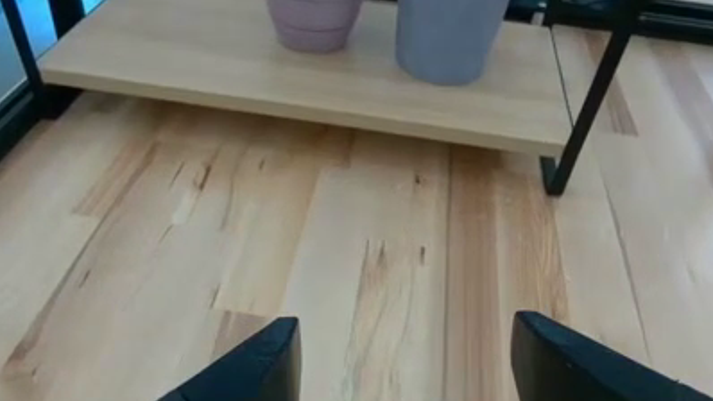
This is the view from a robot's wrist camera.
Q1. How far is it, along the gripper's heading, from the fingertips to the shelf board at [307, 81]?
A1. 14.0 inches.

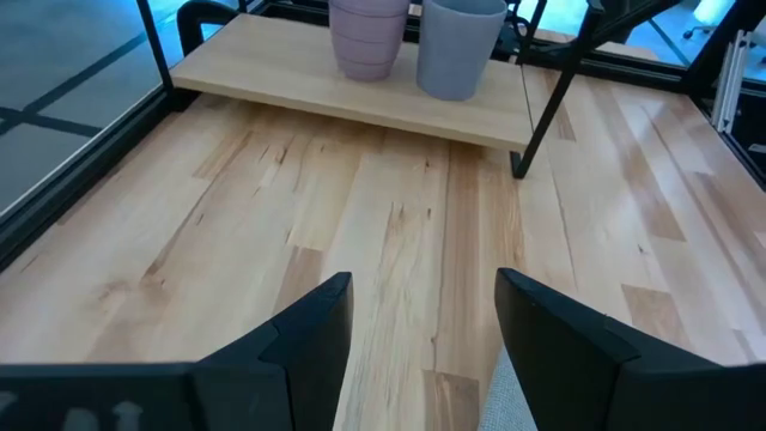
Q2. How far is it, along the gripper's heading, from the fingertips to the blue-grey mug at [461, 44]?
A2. 13.1 inches.

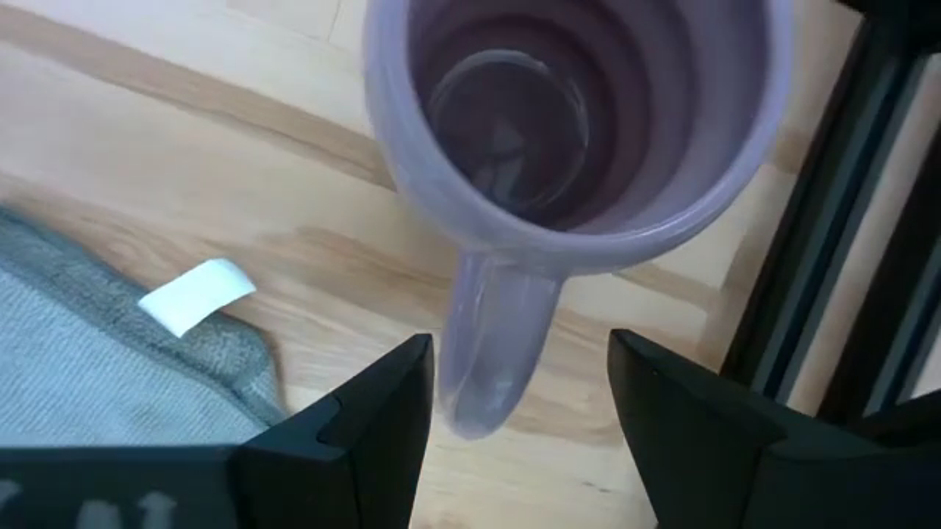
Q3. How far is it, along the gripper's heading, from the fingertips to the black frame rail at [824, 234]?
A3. 3.9 inches.

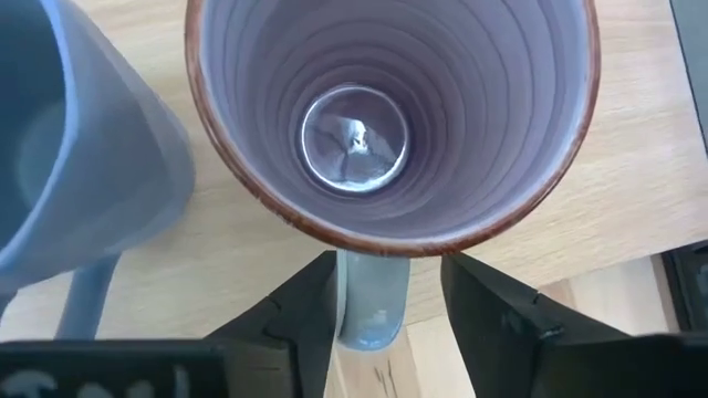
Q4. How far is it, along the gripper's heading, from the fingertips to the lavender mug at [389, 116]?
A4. 2.4 inches.

